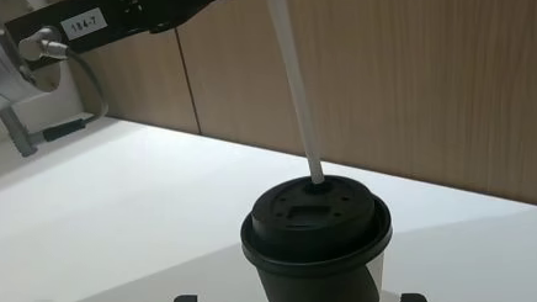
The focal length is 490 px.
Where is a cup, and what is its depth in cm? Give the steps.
Position in the image: (313, 238)
Edges: (259, 272), (381, 272)
Size in pixels = 381 − 259 = 122 px
Real size ≈ 6.9 cm
Depth = focal length × real size / size in pixels = 490 × 6.9 / 122 = 27.7 cm
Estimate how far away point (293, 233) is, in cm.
25.8
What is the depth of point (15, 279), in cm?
46.5
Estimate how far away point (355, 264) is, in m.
0.254
